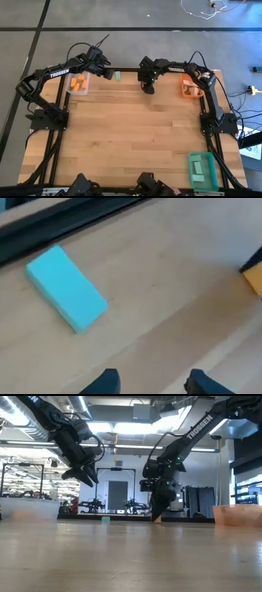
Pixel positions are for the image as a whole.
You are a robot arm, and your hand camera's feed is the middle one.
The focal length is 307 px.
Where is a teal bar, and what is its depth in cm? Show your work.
Location: (67, 288)
Opposite edges: (39, 256), (94, 320)
Apparent span = sqrt((94 - 39)**2 + (320 - 256)**2) = 84 px
Real span ~ 6.1 cm
Depth = focal length * real span / apparent span = 307 * 6.1 / 84 = 22.3 cm
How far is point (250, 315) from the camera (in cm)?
30.5
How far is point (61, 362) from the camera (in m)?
0.224
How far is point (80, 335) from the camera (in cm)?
23.4
